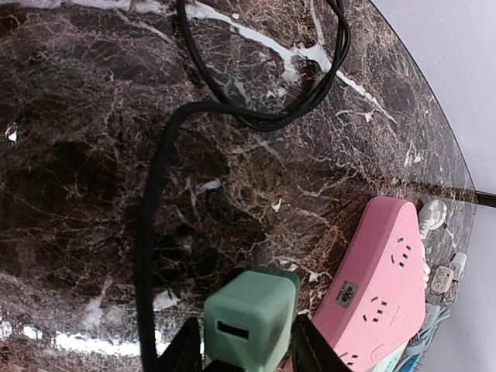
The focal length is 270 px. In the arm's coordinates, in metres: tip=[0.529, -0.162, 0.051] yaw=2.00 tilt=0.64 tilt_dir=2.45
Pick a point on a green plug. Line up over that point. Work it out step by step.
Green plug: at (252, 314)
Where the gripper would land: (247, 327)
Gap right in the image ≈ -0.003 m
Gap up in the image ≈ 0.011 m
Image right, in the arm's axes = (cos(yaw), sin(yaw)) = (cos(2.00), sin(2.00)) = (-0.416, 0.909)
Image up, in the arm's axes = (-sin(yaw), cos(yaw)) = (-0.909, -0.416)
Move = gap right × image right + gap up × image up = -0.003 × (-0.416, 0.909) + 0.011 × (-0.909, -0.416) = (-0.009, -0.007) m
Target = tip + move = (0.529, -0.162) + (-0.009, -0.007) = (0.520, -0.169) m
Length of the move = √((-0.009)² + (-0.007)²) = 0.011 m
Already lined up (within 0.02 m)? 0.011 < 0.02, so yes
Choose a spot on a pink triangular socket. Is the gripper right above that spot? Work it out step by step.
Pink triangular socket: at (380, 287)
Where the gripper would land: (247, 327)
Gap right in the image ≈ 0.100 m
Gap up in the image ≈ -0.020 m, ignoring height (the point only appears above the landing spot because of the viewpoint)
Image right, in the arm's axes = (cos(yaw), sin(yaw)) = (cos(2.00), sin(2.00)) = (-0.416, 0.909)
Image up, in the arm's axes = (-sin(yaw), cos(yaw)) = (-0.909, -0.416)
Move = gap right × image right + gap up × image up = 0.100 × (-0.416, 0.909) + (-0.020) × (-0.909, -0.416) = (-0.023, 0.099) m
Target = tip + move = (0.529, -0.162) + (-0.023, 0.099) = (0.506, -0.063) m
Length of the move = √((-0.023)² + 0.099²) = 0.102 m
Lined up (within 0.02 m)? 0.102 ≥ 0.02, so no
